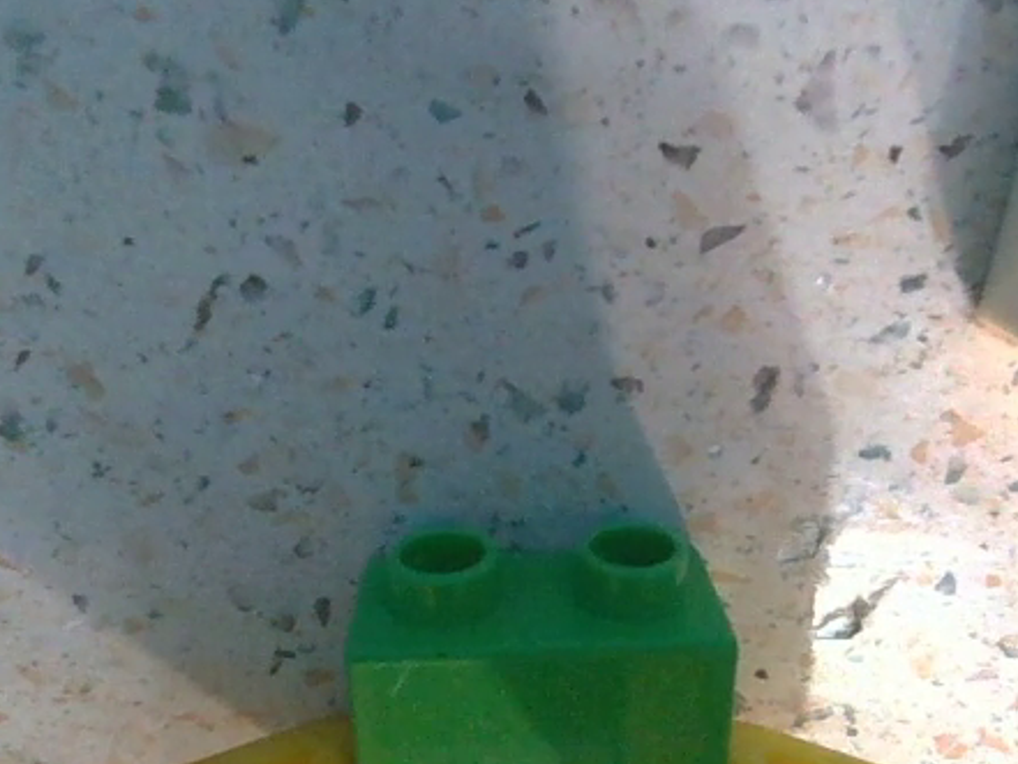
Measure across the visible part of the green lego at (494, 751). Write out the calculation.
Actual size ~ 3.2 cm
Opposite edges: (358, 758), (727, 740)
Size in pixels = sqrt((727 - 358)**2 + (758 - 740)**2) = 369 px
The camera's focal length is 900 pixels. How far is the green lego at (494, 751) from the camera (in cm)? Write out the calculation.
Depth = focal length * actual size / size in pixels = 900 * 3.2 / 369 = 7.8 cm
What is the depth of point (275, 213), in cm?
7.2
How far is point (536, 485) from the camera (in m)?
0.082
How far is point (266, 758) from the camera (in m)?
0.079
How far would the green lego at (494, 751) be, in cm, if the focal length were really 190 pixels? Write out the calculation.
Depth = focal length * actual size / size in pixels = 190 * 3.2 / 369 = 1.6 cm
